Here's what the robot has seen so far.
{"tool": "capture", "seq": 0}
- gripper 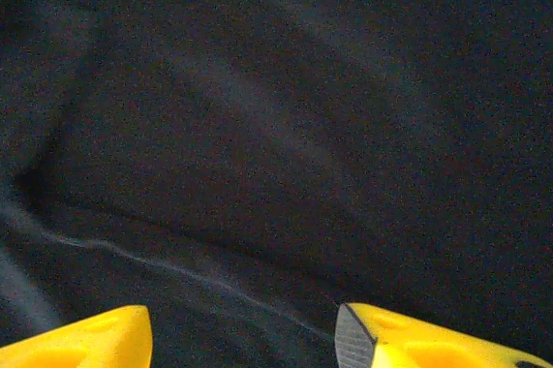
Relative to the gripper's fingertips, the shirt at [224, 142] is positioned 0.9 centimetres left, 0.4 centimetres up and 11.8 centimetres forward.
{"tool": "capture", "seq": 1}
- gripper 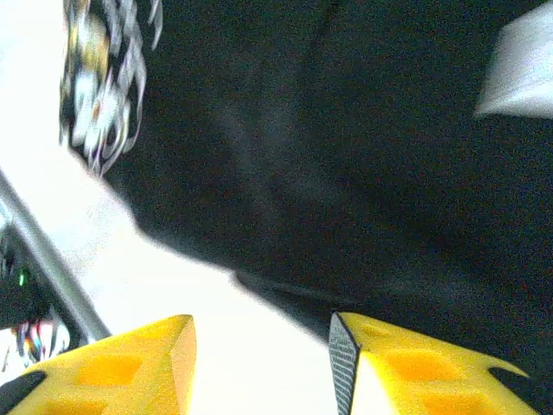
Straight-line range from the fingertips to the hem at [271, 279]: 7.8 centimetres.
